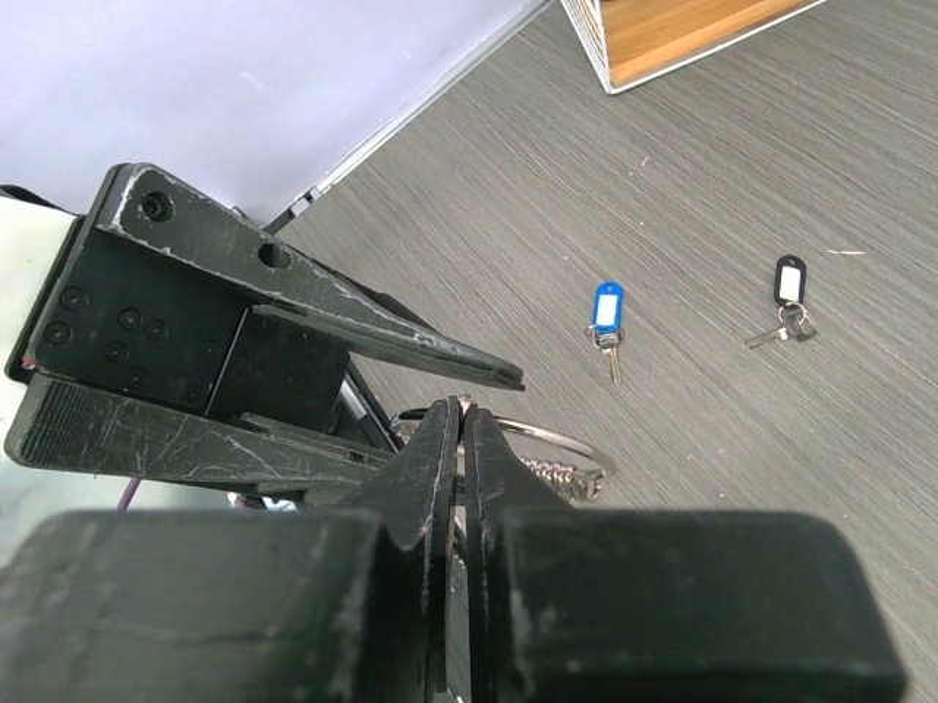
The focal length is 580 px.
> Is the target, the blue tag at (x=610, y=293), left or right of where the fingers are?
Right
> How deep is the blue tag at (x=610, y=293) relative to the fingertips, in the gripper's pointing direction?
About 269 mm
